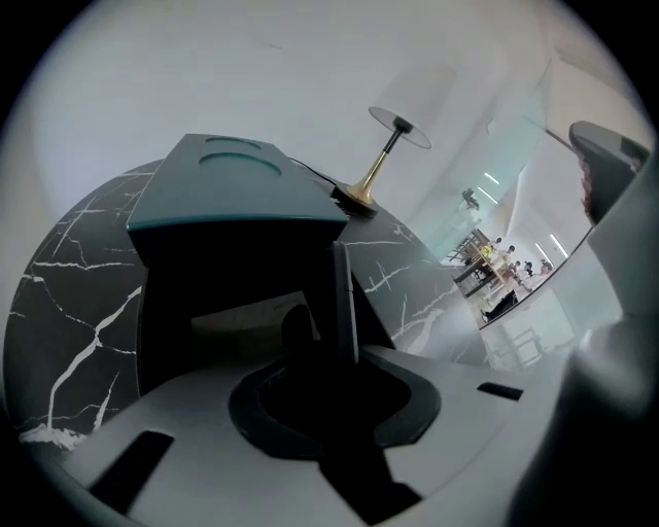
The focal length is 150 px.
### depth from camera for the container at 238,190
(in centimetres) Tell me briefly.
In this image, the depth of the container at 238,190 is roughly 9.5 centimetres.

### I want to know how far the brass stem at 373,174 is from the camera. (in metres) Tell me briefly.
In camera coordinates, the brass stem at 373,174 has a depth of 0.345 metres.

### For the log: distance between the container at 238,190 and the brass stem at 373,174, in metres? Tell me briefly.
The straight-line distance between the container at 238,190 and the brass stem at 373,174 is 0.347 metres.

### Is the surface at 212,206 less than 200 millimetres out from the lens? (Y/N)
Y

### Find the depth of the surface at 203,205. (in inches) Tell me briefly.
The camera is separated from the surface at 203,205 by 2.8 inches.

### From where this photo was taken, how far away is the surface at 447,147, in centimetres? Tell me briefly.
Seen from the camera, the surface at 447,147 lies at a depth of 53.5 centimetres.

